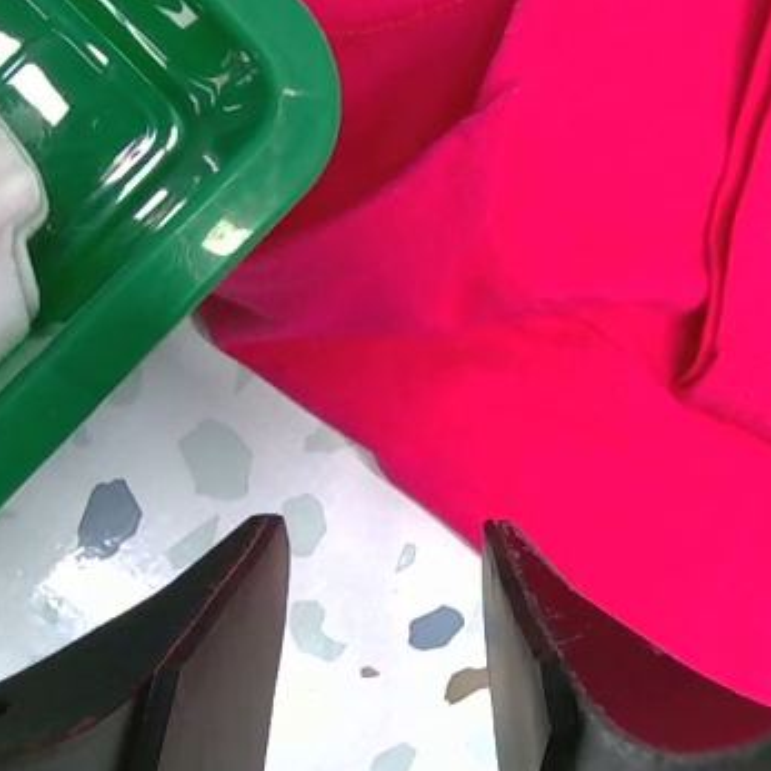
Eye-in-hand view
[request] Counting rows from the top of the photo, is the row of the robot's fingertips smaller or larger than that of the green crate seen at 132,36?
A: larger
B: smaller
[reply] A
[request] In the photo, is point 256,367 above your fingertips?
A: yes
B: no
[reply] A
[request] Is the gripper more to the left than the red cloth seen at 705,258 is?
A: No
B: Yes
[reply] B
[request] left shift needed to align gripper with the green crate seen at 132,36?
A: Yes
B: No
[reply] A
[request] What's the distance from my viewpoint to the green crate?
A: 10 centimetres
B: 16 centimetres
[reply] B
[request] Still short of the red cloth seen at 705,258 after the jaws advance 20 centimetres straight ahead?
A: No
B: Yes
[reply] A
